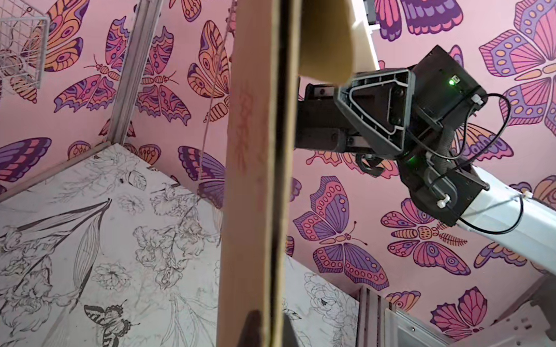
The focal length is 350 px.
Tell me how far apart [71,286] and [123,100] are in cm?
43.9

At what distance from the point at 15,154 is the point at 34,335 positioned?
32.0cm

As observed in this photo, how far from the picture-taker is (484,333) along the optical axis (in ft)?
1.690

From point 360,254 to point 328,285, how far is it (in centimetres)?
10.1

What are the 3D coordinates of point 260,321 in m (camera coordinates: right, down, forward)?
(-0.004, 0.029, 0.076)

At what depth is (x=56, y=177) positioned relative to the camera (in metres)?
0.724

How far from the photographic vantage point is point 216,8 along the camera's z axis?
2.371ft

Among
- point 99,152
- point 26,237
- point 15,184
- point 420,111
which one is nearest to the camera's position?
point 420,111

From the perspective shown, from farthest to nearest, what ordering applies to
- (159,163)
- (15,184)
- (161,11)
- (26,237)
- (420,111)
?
1. (159,163)
2. (161,11)
3. (15,184)
4. (26,237)
5. (420,111)

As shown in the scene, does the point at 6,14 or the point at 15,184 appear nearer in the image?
the point at 6,14

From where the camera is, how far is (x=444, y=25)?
62.2cm

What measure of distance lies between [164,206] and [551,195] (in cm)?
79.3

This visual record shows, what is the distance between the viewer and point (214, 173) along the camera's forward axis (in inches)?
35.07

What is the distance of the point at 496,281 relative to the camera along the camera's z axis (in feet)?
2.598

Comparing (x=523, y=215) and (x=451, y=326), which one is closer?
(x=523, y=215)

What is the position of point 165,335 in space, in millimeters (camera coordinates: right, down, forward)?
(-185, 243, 594)

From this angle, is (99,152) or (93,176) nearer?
(93,176)

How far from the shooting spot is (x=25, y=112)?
617 millimetres

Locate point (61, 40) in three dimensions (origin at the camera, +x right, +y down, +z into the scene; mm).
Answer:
(-394, -228, 604)

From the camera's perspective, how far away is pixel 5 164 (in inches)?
25.07

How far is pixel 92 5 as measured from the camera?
0.625m

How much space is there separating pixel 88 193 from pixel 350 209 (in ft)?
1.865

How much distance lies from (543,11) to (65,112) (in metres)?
0.916
